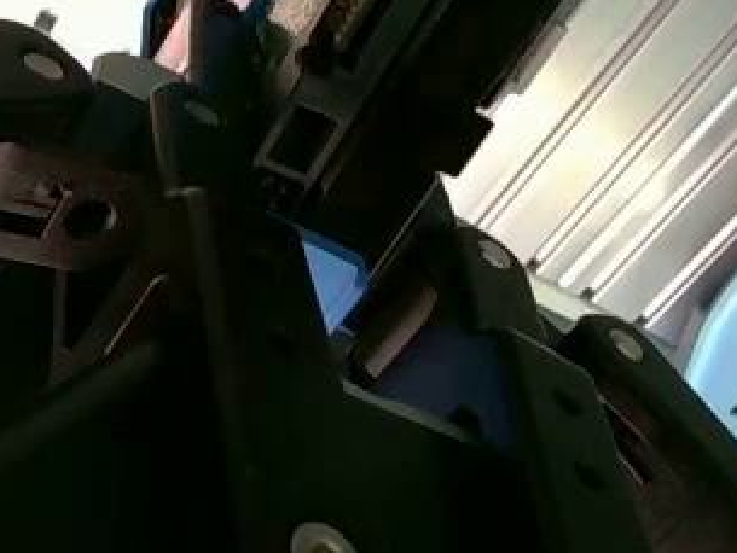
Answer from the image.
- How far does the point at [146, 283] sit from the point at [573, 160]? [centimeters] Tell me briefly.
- Best guess: 41.0 centimeters.
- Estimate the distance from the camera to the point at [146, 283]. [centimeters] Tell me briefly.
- 9.8 centimeters or so.
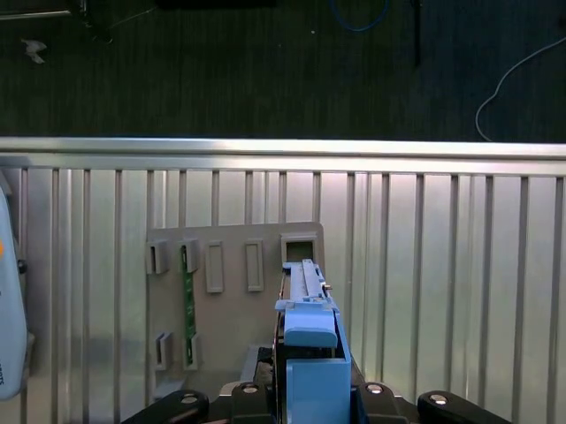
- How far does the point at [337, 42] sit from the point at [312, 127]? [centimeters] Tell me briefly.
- Best guess: 31.4 centimeters.
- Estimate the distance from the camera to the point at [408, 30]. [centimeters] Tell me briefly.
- 122.7 centimeters or so.
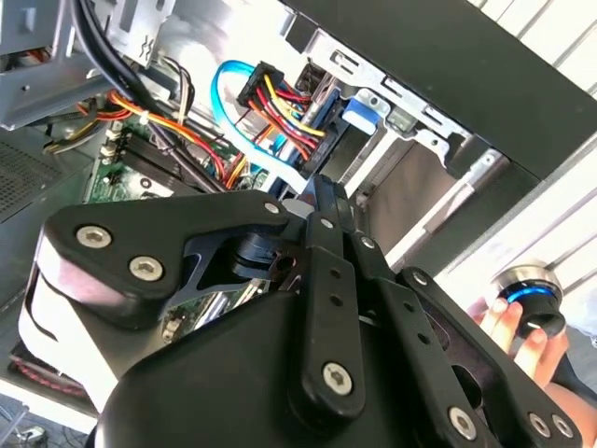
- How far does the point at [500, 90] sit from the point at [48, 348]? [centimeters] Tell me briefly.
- Best guess: 17.1 centimeters.
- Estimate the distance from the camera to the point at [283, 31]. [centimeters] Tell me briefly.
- 15.1 centimeters or so.
